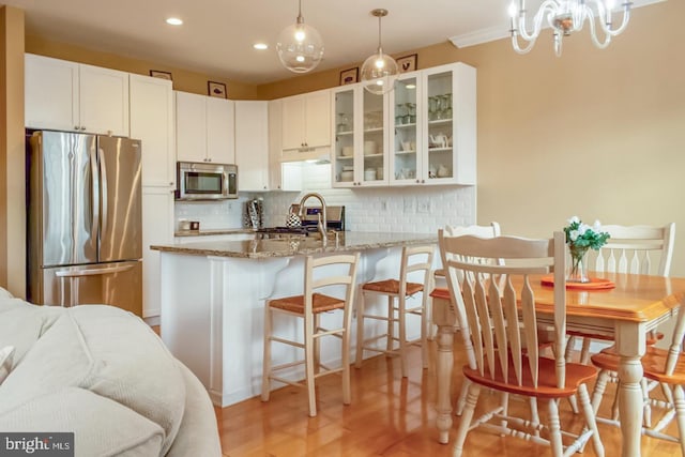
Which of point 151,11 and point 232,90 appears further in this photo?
point 232,90

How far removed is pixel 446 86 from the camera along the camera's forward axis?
461 cm

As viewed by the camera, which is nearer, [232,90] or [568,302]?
[568,302]

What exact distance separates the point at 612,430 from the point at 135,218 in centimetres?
383

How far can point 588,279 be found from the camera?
2529 mm

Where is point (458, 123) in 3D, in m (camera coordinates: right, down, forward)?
(1.01, -0.91, 4.52)

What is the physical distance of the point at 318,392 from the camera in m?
3.21

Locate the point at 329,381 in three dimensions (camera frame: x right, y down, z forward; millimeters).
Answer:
(-88, 1006, 3418)

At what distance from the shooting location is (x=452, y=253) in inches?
85.5

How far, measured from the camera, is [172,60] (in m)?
5.51

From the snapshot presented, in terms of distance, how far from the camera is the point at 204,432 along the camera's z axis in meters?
0.90

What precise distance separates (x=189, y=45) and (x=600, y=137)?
12.3ft

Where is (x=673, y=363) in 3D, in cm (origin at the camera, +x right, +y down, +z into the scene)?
(131, 53, 205)

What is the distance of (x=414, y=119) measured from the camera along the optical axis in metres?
4.80

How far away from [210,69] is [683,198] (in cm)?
473

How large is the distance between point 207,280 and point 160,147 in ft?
8.51

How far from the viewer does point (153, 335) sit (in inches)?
44.4

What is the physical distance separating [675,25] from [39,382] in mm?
4331

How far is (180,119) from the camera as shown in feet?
18.1

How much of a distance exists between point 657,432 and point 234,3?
381 cm

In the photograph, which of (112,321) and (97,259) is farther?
(97,259)

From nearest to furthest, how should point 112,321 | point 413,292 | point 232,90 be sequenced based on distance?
point 112,321 < point 413,292 < point 232,90

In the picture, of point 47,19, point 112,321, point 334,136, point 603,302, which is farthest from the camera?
point 334,136
